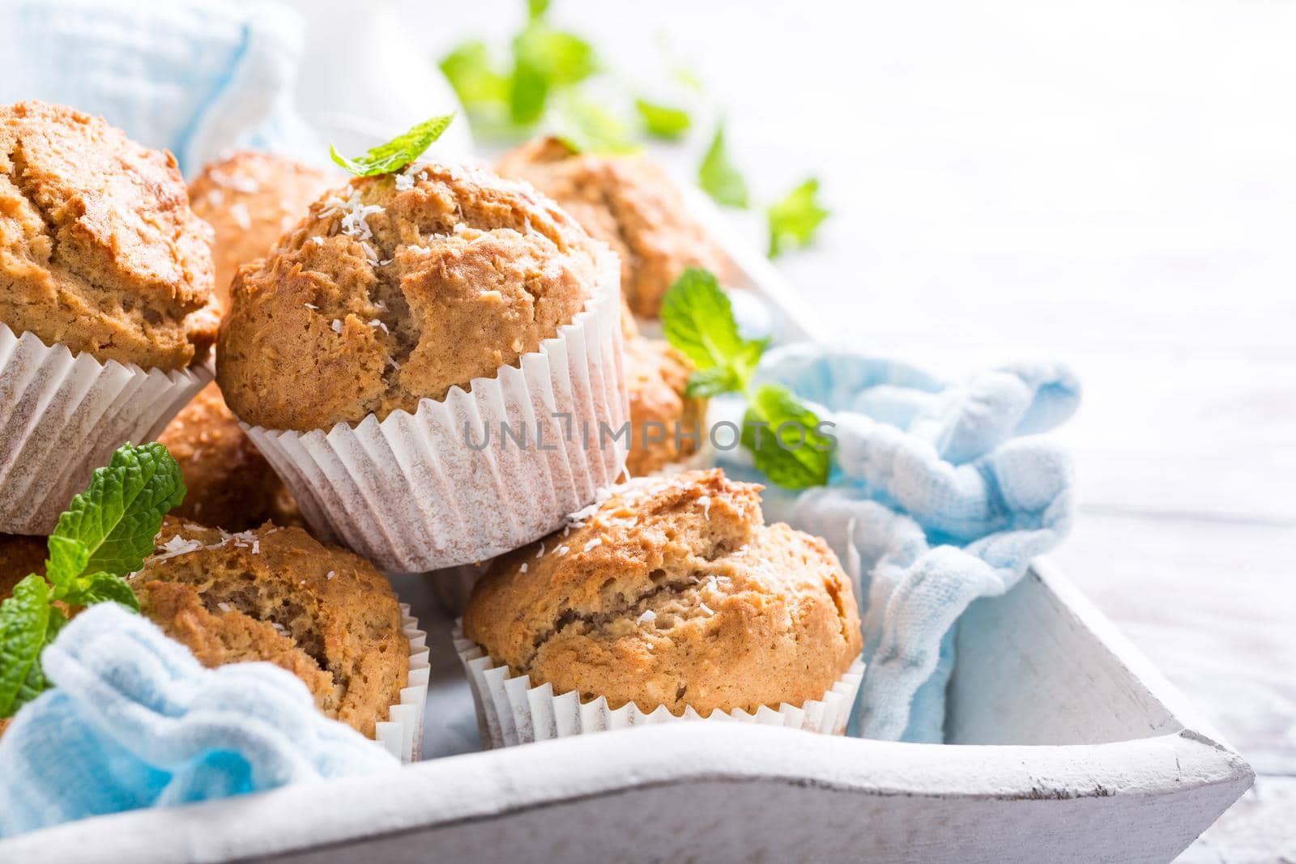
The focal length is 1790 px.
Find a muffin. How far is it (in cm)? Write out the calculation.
Pixel: (431, 365)
Edge pixels: (240, 268), (621, 462)
Apparent span = sqrt((621 - 240)**2 + (462 - 268)**2) = 428 px
Actual span ~ 7.4 cm
Distance from the camera = focal length * actual span / apparent span = 1790 * 7.4 / 428 = 30.9 cm
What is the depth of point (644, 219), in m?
0.426
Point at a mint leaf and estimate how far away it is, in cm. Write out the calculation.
Pixel: (114, 516)
Edge pixels: (53, 596), (170, 453)
Apparent span = sqrt((170 - 53)**2 + (596 - 453)**2) = 185 px
Actual span ~ 2.9 cm
Distance from the camera = focal length * actual span / apparent span = 1790 * 2.9 / 185 = 28.1 cm
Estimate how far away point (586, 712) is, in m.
0.302
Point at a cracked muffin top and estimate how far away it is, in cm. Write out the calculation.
Pixel: (671, 602)
Edge pixels: (472, 598), (853, 606)
Apparent span = sqrt((853 - 472)**2 + (606 - 598)**2) = 381 px
Actual span ~ 6.6 cm
Distance from the camera = focal length * actual span / apparent span = 1790 * 6.6 / 381 = 31.0 cm
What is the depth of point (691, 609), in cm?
30.6
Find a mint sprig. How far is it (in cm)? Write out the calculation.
Pixel: (734, 371)
Edge pixels: (674, 285), (816, 485)
Apparent span = sqrt((816 - 674)**2 + (485 - 285)**2) = 245 px
Actual span ~ 5.2 cm
Distance from the camera = focal length * actual span / apparent span = 1790 * 5.2 / 245 = 38.0 cm
